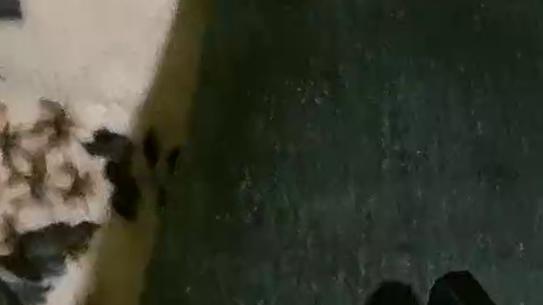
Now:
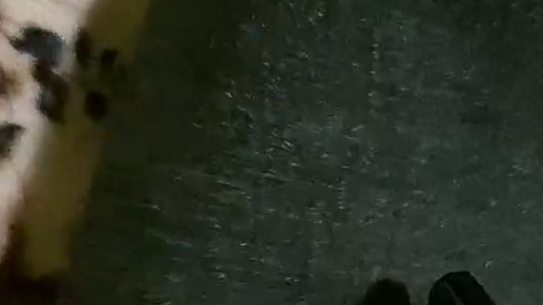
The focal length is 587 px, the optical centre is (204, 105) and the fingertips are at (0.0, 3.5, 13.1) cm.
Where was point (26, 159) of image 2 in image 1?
[101, 252]
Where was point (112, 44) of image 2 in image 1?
[176, 143]
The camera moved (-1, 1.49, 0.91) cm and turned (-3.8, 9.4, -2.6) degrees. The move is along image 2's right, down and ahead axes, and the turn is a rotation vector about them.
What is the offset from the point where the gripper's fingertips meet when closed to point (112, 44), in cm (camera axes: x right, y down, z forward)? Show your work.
Same point in image 1: (176, 143)
Lens distortion: small
With the camera's turn undone = (176, 143) rotated by (3.8, -9.4, 2.6) degrees = (77, 101)
Disparity in y = 101 − 44 = 57 px
Pixels from centre = 101 − 105 = -4 px
Depth = (focal length × move down − pixels from centre × move ahead) ÷ disparity = (587 × 1.49 − (-4) × 0.91) ÷ 57 = (874.63 − (-3.64)) ÷ 57 = 878.27 ÷ 57 = 15.4 cm
Right of the camera = (x − centre x) × depth ÷ focal length = (112 − 204) × 15.4 ÷ 587 = -2.4 cm
Down from the camera = (y − centre y) × depth ÷ focal length = (44 − 105) × 15.4 ÷ 587 = -1.6 cm
From the fingertips = (right, down, depth) − fingertips = (-2.4, -1.6, 15.4) − (0.0, 3.5, 13.1) = (-2.4, -5.1, 2.3) cm
If I closed now, would that point be between the fingertips? no
